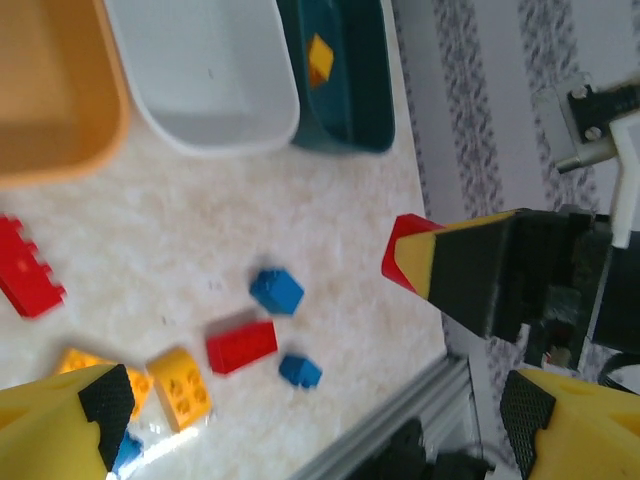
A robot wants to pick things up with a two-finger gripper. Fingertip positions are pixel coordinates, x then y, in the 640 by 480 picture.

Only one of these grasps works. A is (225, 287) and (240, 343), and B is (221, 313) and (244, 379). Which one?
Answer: B

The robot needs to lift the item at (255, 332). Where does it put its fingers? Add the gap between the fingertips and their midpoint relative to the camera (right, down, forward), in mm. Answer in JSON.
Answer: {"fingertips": [[231, 316], [243, 373]], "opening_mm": 56, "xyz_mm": [-71, 95, 369]}

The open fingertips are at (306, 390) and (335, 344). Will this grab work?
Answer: No

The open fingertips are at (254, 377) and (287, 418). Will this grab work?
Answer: No

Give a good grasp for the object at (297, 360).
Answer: [[288, 395], [298, 345]]

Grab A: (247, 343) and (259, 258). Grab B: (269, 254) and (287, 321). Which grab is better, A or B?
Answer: B

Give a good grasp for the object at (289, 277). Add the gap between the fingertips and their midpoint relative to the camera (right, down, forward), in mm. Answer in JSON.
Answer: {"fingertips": [[259, 262], [280, 321]], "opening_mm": 66, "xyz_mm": [-44, 50, 401]}

